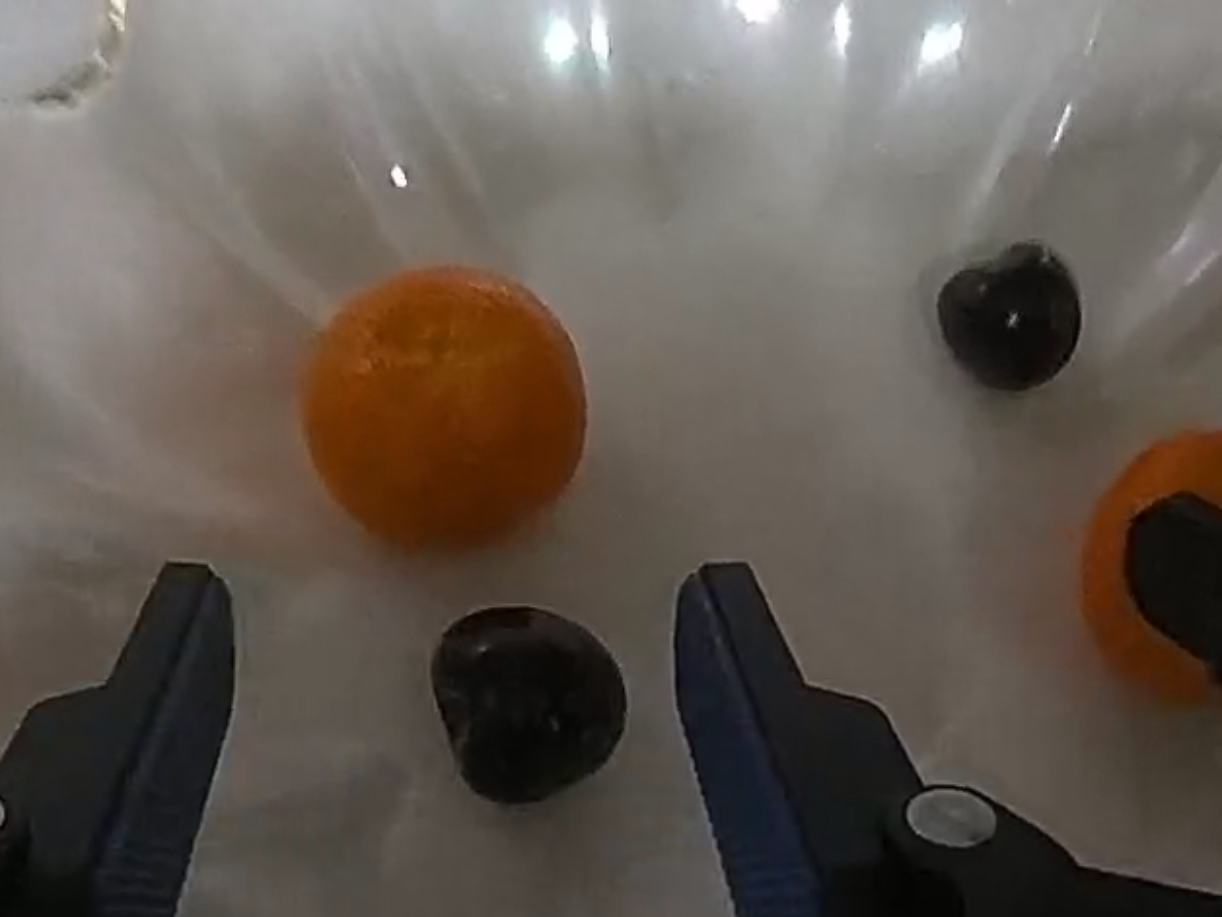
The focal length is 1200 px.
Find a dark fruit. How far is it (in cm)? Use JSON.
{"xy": [526, 690], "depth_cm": 15.8}
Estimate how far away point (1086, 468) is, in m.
0.20
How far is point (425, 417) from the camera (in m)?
0.17
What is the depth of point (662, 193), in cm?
23.7
